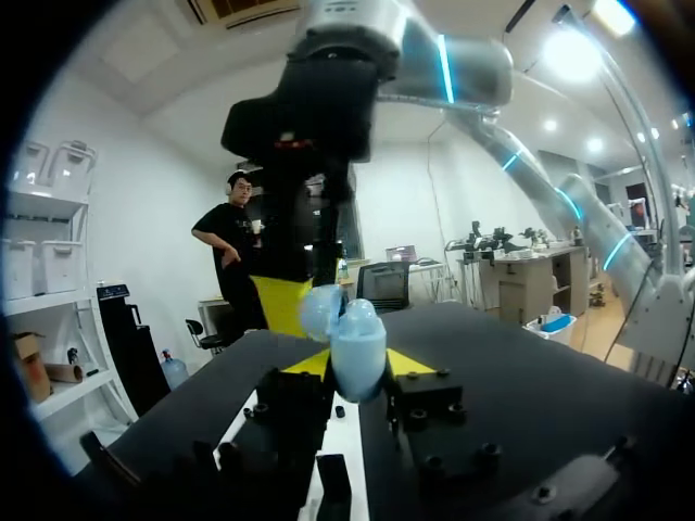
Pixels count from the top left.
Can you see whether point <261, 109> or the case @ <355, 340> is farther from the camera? point <261, 109>
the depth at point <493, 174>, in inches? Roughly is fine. 105 inches
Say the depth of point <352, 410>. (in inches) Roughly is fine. 9 inches
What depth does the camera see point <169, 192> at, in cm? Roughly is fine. 164 centimeters
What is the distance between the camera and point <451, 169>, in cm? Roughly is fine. 273 centimeters
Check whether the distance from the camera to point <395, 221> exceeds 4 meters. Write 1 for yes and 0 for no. 0
